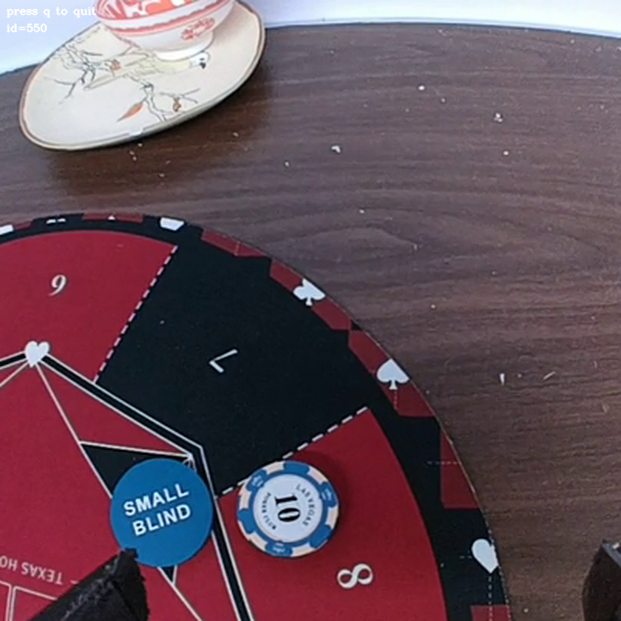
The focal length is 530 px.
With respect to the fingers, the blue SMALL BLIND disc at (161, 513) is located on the left.
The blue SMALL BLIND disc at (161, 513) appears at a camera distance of 203 millimetres.
